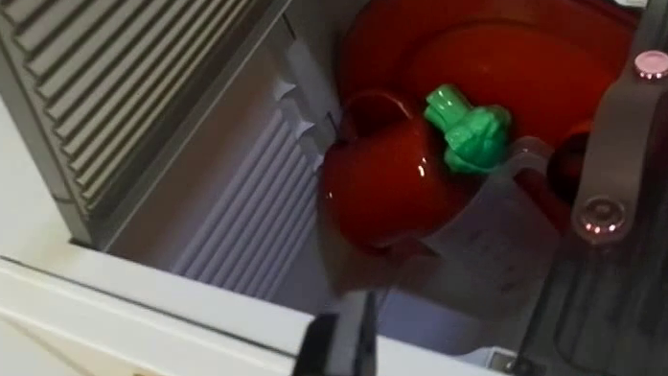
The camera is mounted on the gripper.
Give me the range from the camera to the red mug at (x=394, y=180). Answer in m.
Approximately 0.484 m.
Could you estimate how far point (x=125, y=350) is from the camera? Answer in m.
Approximately 0.271 m.
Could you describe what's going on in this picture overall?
The view looks down at a tilted angle into a pale, open compartment with ridged walls, holding some shiny dishware, a translucent container and a small toy-like item. A slatted panel stands at the upper left, and a strap with round metal studs runs along the right side. The dark tip of what is probably the gripper pokes in at the bottom edge.
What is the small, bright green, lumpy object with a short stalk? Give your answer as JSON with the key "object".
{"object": "toy broccoli"}
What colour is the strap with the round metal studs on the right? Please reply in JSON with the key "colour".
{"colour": "greyish brown"}
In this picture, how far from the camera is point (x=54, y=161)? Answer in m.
Approximately 0.265 m.
